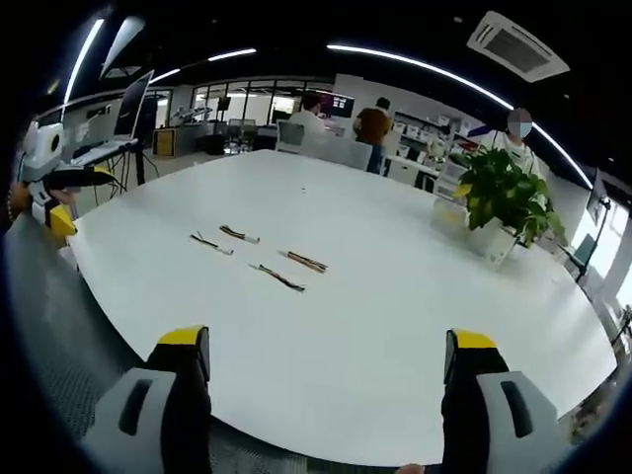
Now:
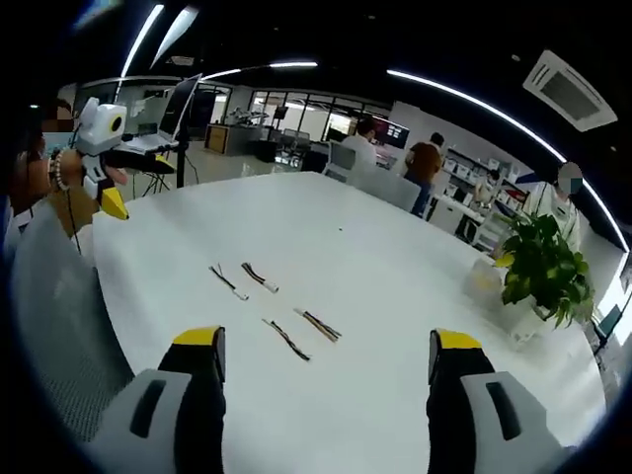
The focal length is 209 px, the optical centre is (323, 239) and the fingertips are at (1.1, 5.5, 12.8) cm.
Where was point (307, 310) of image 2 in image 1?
[290, 250]
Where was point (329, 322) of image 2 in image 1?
[313, 258]
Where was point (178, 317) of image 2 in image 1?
[169, 286]
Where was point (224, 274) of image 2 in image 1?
[205, 237]
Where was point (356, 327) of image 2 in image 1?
[339, 258]
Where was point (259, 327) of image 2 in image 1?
[248, 272]
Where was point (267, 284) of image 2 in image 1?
[247, 238]
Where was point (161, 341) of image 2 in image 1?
[157, 315]
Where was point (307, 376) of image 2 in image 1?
[305, 306]
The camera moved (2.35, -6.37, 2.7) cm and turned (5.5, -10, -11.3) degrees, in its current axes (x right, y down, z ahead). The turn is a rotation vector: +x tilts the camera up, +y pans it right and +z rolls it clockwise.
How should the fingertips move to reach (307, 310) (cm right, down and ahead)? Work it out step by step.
Match in image 1: (290, 250)
Lens distortion: too large to triangulate
Estimated depth ≈ 31.4 cm
Right of the camera ≈ -2.6 cm
Down from the camera ≈ 11.2 cm
From the fingertips = (right, down, depth) - fingertips = (-2.6, 11.2, 31.4) - (1.1, 5.5, 12.8) = (-3.7, 5.7, 18.6) cm
Between the fingers? no
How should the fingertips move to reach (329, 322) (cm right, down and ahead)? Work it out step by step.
Match in image 1: (313, 258)
Lens distortion: too large to triangulate
Estimated depth ≈ 30.5 cm
Right of the camera ≈ 0.9 cm
Down from the camera ≈ 12.8 cm
From the fingertips = (right, down, depth) - fingertips = (0.9, 12.8, 30.5) - (1.1, 5.5, 12.8) = (-0.2, 7.3, 17.7) cm
Between the fingers? no
